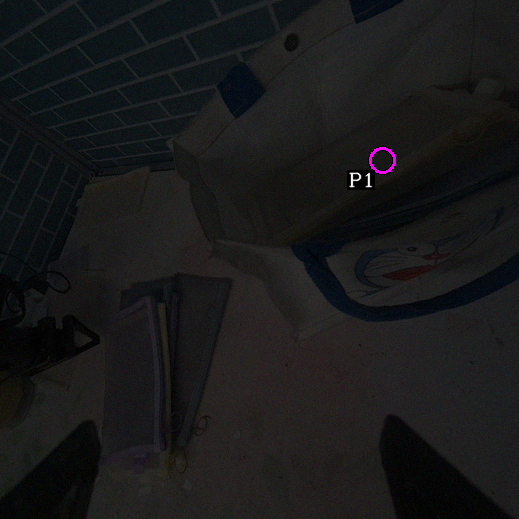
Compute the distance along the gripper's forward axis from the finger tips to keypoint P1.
Approximately 9.6 in.
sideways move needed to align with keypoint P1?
5.7 in to the right.
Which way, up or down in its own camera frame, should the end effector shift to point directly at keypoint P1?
Up.
